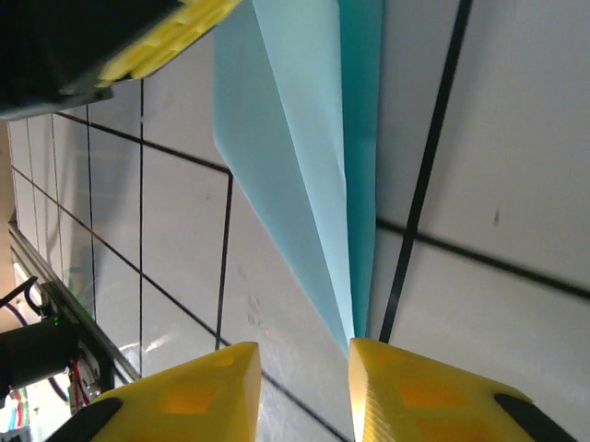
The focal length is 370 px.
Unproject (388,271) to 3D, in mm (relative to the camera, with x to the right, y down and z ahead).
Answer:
(35, 17, 134)

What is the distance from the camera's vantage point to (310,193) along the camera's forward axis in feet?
0.503

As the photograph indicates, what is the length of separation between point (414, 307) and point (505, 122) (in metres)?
0.066

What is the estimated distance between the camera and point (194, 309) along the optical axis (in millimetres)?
232

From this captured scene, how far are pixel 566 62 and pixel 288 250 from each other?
4.62 inches

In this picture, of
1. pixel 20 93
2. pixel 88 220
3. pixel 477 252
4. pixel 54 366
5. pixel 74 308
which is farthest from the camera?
pixel 74 308

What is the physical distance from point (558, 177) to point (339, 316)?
0.300ft

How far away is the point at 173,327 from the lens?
256mm

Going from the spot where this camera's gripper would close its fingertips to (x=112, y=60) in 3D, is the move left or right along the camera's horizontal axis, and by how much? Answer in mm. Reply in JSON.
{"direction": "left", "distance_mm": 46}

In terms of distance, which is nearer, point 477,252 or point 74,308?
point 477,252

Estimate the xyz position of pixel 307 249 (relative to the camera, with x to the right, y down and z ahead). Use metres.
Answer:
(0.006, 0.011, 0.160)

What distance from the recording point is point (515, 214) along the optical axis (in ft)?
0.339

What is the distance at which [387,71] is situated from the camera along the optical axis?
12.3cm

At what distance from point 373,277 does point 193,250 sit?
0.126 m

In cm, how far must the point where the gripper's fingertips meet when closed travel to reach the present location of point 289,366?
9.2

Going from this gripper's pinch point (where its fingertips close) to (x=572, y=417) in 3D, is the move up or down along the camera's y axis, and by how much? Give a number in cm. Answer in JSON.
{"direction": "down", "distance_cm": 1.9}

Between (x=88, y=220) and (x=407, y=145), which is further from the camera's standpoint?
(x=88, y=220)

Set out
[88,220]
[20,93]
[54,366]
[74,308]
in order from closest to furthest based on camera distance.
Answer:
[20,93] → [88,220] → [54,366] → [74,308]

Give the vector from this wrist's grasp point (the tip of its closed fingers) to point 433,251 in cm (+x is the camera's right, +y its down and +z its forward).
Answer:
(4.4, -2.5, 2.8)

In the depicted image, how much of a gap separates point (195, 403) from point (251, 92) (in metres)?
0.140

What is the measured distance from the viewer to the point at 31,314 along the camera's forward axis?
52.3cm

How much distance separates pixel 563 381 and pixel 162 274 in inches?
9.02

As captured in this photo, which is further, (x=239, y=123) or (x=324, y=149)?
(x=239, y=123)

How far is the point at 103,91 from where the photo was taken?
0.345 feet

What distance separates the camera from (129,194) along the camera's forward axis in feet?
0.898

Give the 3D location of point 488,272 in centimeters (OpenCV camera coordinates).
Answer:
(5.9, 1.4, 11.1)

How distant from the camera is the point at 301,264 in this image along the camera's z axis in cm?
16.3
